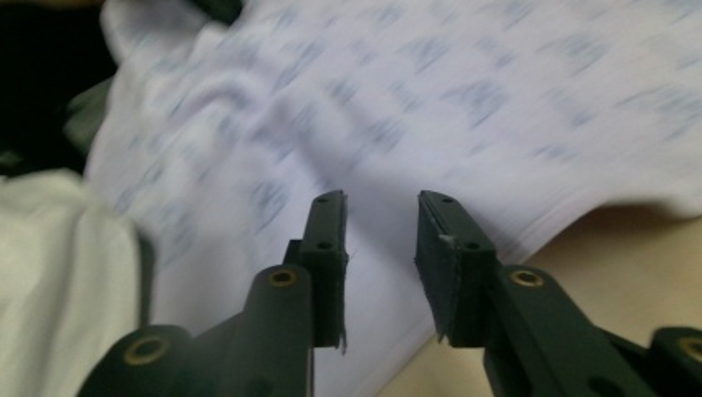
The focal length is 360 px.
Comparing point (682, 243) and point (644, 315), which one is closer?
point (644, 315)

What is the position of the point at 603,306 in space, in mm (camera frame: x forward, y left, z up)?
(128, -91, -39)

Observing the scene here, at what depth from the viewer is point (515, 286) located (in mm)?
68

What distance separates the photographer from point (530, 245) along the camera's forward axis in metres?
0.120

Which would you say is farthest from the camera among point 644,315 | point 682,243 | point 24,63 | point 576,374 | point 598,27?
point 24,63

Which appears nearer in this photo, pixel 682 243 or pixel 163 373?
pixel 163 373

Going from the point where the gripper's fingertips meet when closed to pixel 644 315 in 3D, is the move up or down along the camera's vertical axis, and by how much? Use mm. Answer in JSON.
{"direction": "down", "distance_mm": 32}

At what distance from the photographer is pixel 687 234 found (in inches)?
5.38

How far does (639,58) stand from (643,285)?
0.120 m

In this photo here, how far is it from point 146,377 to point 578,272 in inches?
5.69

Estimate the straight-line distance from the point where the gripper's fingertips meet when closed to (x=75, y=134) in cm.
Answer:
49.9

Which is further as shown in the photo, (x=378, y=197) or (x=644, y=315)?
(x=378, y=197)

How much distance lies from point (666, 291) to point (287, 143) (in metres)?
0.184

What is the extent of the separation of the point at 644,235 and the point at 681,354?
9.7cm

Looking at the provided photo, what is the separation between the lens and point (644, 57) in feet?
0.596

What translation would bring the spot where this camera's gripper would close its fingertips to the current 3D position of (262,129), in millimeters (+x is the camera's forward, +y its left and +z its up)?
(107, 63, 48)

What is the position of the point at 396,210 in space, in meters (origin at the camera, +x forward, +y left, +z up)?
(0.163, -0.021, -0.006)

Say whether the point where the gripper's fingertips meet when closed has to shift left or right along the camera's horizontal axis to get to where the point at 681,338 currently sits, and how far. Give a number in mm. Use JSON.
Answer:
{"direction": "right", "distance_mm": 45}

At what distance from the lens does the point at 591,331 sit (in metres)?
0.056

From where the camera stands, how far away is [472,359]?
0.127 m

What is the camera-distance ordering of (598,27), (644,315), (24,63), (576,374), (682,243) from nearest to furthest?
(576,374) < (644,315) < (682,243) < (598,27) < (24,63)

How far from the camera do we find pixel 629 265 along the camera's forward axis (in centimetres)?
14.0

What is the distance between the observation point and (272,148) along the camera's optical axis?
211mm

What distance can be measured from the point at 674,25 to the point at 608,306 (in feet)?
0.525

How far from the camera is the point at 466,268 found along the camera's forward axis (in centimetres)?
7.5

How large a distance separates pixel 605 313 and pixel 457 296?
0.082 meters

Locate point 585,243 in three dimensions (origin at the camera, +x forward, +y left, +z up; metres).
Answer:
(0.141, -0.093, -0.018)
